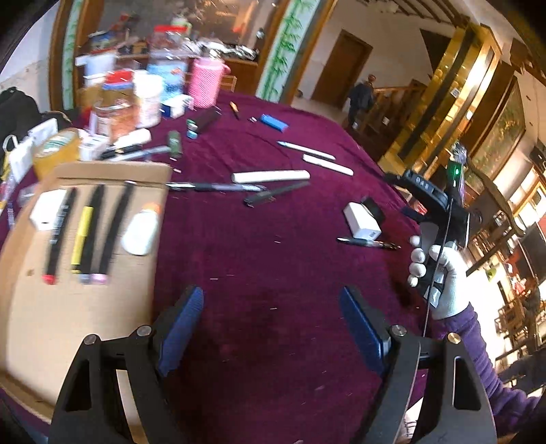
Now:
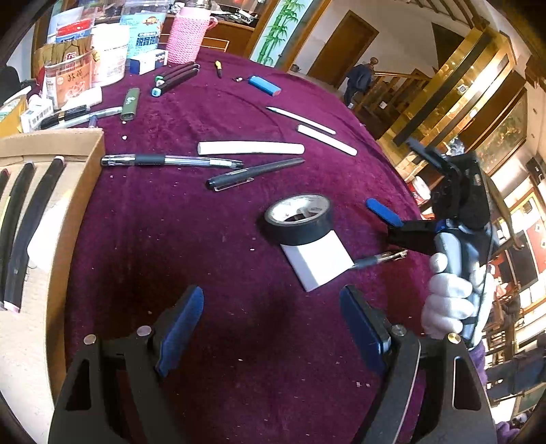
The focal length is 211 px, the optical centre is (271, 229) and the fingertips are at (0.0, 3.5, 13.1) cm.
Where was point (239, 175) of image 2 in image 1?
[265, 195]
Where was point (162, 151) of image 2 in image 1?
[208, 180]
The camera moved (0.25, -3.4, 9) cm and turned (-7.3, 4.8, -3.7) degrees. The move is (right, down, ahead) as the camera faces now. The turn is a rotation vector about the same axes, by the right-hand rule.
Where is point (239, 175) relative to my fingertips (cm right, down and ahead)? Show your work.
Match in image 1: (265, 195)
Lens distortion: too large to triangulate
Estimated depth ≈ 20.1 cm
Right of the camera ≈ -3.2 cm
Down from the camera ≈ -5.4 cm
Offset = (right, down, depth) − fingertips = (-3.2, -5.4, 20.1) − (0.0, 3.5, 13.1) = (-3.2, -8.9, 7.0) cm
Between the fingers? no
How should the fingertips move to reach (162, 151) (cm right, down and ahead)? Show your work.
Match in image 1: (208, 180)
Lens distortion: too large to triangulate
Estimated depth ≈ 18.7 cm
Right of the camera ≈ -11.4 cm
Down from the camera ≈ -8.2 cm
Offset = (right, down, depth) − fingertips = (-11.4, -8.2, 18.7) − (0.0, 3.5, 13.1) = (-11.4, -11.7, 5.6) cm
Between the fingers? no
